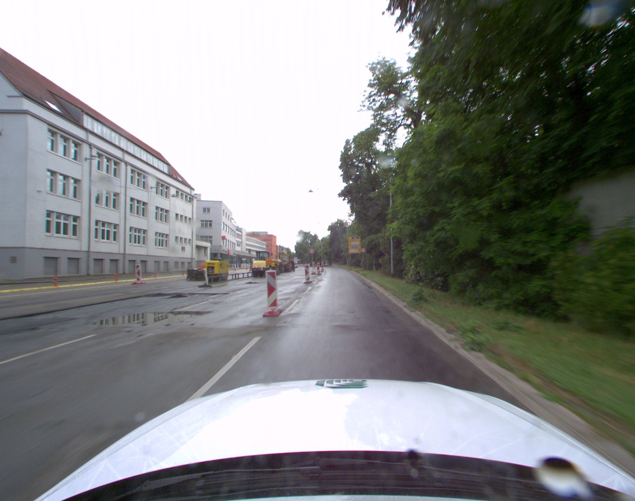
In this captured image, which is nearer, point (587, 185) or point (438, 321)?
point (438, 321)

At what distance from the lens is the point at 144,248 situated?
44.5 metres

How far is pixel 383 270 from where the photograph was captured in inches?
1222

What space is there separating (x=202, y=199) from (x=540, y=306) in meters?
80.3

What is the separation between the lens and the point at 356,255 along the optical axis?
64.3 meters

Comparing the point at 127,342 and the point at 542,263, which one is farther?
the point at 542,263

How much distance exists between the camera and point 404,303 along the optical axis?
944 cm

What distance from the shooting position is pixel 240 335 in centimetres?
632

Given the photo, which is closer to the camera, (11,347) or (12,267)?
(11,347)

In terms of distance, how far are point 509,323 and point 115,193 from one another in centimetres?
4411

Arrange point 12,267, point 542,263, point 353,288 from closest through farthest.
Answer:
point 542,263, point 353,288, point 12,267

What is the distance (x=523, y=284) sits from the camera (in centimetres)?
961

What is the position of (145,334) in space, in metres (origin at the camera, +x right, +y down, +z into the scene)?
(-3.47, 1.71, 6.57)

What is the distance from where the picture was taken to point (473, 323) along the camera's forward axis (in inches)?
221

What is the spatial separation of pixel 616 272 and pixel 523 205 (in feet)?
19.1

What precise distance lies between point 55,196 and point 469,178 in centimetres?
3598

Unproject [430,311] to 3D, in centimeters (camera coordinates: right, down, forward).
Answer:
(295, 156, 793)

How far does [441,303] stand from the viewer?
31.6 feet

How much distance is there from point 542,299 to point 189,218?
188 feet

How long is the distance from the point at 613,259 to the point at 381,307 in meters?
5.61

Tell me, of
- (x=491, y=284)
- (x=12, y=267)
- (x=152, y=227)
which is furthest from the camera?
(x=152, y=227)

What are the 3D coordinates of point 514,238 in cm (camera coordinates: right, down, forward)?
(615, -36, 939)

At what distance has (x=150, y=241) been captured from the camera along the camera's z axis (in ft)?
150
